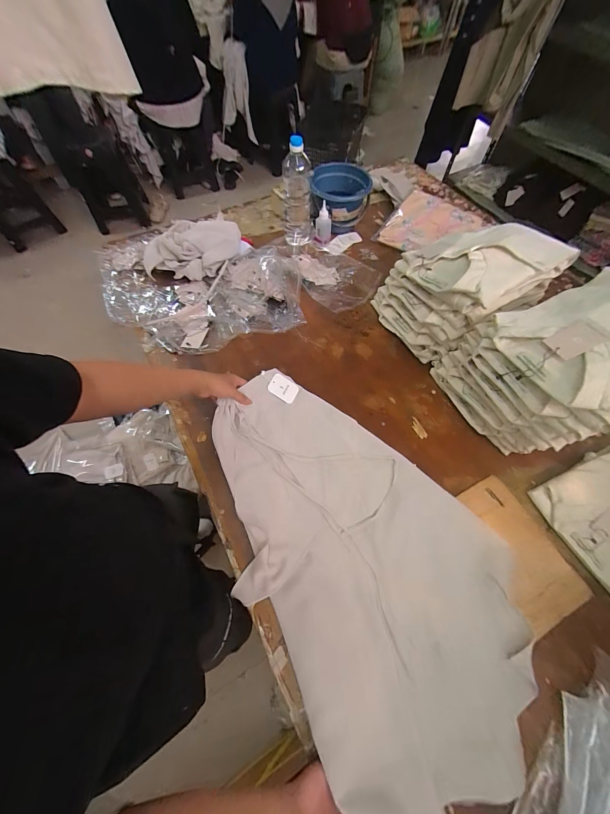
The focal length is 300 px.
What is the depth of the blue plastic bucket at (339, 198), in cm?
95.3
